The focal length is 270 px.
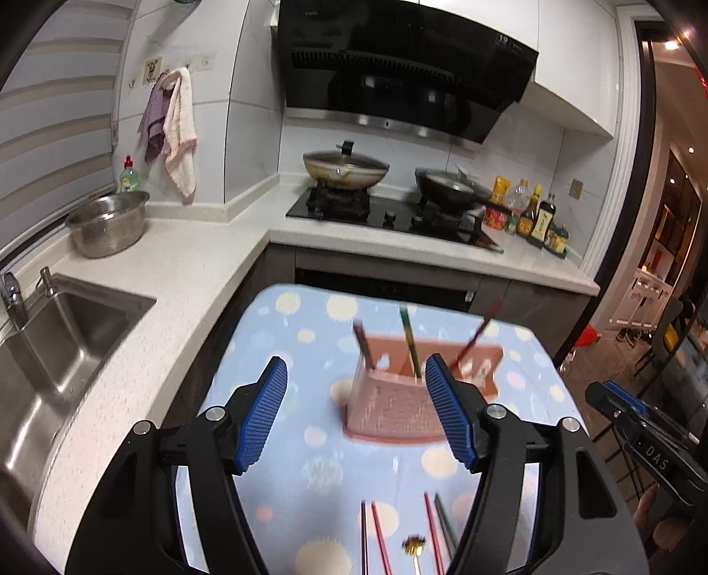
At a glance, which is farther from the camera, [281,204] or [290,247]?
[281,204]

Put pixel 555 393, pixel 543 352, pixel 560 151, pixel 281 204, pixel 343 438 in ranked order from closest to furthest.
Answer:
1. pixel 343 438
2. pixel 555 393
3. pixel 543 352
4. pixel 281 204
5. pixel 560 151

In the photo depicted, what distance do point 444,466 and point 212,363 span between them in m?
0.42

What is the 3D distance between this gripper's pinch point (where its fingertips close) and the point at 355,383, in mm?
193

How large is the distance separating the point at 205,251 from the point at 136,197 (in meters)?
0.33

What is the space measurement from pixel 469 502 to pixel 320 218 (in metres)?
0.80

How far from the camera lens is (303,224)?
77.7 cm

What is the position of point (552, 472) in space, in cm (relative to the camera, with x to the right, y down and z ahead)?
(5.9, 5.6, 5.0)

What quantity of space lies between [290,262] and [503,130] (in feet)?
3.93

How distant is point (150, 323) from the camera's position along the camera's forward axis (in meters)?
0.34

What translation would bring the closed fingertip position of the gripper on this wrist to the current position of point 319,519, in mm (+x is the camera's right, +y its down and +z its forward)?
(-40, 228, 92)

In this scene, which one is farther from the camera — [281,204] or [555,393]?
[281,204]

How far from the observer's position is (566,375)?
1217 mm

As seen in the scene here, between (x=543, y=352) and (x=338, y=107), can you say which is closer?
(x=543, y=352)

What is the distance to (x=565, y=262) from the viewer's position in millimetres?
988

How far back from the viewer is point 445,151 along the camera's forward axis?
3.688 ft

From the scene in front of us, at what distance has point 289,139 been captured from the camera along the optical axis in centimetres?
110.5

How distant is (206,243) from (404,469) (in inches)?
24.82

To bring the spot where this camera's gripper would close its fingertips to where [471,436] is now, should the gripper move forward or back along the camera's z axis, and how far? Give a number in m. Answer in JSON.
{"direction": "back", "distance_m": 0.063}

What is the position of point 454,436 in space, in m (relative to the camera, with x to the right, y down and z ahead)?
(0.034, 0.051, 0.079)

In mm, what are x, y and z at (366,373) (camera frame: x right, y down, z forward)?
(11, 85, 257)

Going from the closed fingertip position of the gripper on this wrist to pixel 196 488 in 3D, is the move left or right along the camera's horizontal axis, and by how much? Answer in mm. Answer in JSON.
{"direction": "left", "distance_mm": 38}

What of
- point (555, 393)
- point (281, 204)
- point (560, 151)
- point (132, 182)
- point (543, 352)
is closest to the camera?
point (555, 393)

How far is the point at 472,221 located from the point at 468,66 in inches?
24.93

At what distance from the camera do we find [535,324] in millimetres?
928

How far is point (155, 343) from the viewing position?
0.32 metres

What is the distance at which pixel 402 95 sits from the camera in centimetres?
88.0
